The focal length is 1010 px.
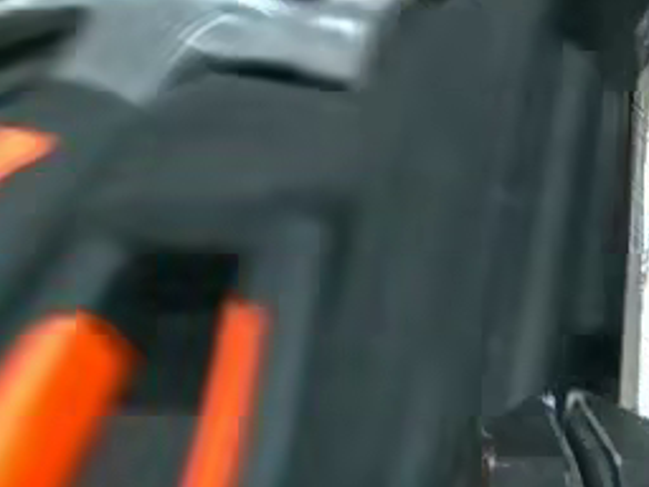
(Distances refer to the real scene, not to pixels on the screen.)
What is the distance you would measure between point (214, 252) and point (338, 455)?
0.149 ft

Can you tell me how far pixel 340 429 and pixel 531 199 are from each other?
3.9cm

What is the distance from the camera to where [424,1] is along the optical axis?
0.165 m

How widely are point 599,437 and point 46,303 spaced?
8.9 centimetres

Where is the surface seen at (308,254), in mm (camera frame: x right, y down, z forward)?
(-2, 2, 135)

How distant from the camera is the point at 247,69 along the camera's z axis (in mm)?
174

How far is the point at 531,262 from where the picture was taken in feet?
0.395

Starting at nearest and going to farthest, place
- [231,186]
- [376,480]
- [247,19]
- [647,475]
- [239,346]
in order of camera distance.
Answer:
1. [647,475]
2. [376,480]
3. [239,346]
4. [231,186]
5. [247,19]

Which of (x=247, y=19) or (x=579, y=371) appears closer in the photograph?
(x=579, y=371)

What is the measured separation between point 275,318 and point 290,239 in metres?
0.014

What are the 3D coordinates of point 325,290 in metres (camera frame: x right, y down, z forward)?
(0.000, 0.006, 0.130)

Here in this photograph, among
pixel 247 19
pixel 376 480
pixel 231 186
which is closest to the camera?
pixel 376 480

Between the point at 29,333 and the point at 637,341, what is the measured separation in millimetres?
80

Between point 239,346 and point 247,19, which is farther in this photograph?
point 247,19

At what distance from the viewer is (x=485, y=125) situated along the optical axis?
135 millimetres

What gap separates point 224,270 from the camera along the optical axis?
0.144 meters

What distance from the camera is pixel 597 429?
8.3 cm

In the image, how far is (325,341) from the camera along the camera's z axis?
0.404ft

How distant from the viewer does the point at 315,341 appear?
4.87 inches

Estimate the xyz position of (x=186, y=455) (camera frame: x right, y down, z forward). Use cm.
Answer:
(-1.7, 2.6, 12.8)

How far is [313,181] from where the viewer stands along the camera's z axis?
145mm

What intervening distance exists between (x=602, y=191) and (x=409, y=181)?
0.025 m
